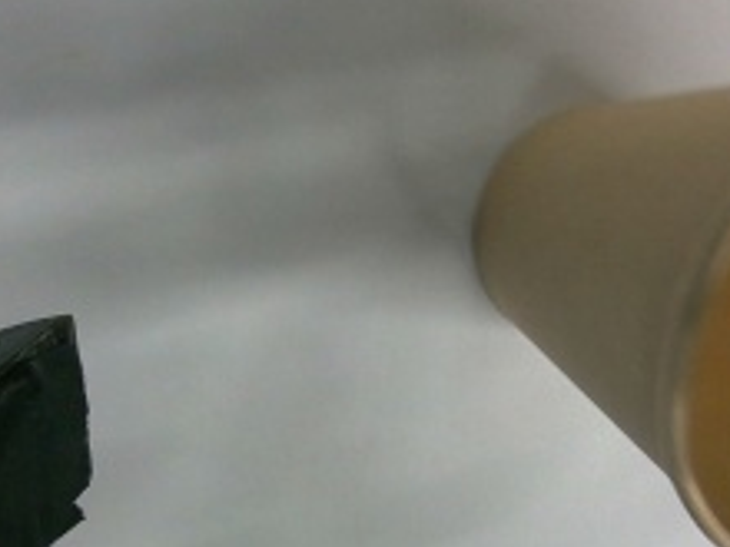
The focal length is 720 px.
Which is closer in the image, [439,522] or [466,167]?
[466,167]

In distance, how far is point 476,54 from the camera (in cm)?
15.0

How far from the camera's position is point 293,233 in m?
0.149

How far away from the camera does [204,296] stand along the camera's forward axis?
0.482 feet

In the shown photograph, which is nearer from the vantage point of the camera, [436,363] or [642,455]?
[436,363]

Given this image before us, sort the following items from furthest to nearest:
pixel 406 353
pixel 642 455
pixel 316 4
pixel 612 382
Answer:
pixel 642 455
pixel 406 353
pixel 316 4
pixel 612 382

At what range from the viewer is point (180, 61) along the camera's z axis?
0.136 metres

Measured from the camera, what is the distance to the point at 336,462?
164mm

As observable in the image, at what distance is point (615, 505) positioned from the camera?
0.618 feet

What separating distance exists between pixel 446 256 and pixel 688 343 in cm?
8.0

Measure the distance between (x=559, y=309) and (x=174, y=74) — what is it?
0.268 ft

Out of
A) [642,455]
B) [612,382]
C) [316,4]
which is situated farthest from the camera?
[642,455]

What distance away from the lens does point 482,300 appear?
0.164m

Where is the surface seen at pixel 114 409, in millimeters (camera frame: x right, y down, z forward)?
(-52, 28, 148)

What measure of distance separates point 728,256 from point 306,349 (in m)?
0.094

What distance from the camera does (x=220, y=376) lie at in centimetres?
15.2

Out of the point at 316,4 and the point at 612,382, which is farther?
the point at 316,4

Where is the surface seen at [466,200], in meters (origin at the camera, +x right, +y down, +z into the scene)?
(0.022, -0.016, 0.157)

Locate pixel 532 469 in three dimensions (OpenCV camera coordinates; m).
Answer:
(0.042, 0.050, 0.179)

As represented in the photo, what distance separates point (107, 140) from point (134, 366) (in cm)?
4.5

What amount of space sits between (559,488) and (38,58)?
152mm

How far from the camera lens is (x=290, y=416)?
6.23 inches

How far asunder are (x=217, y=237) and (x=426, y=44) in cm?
5.7
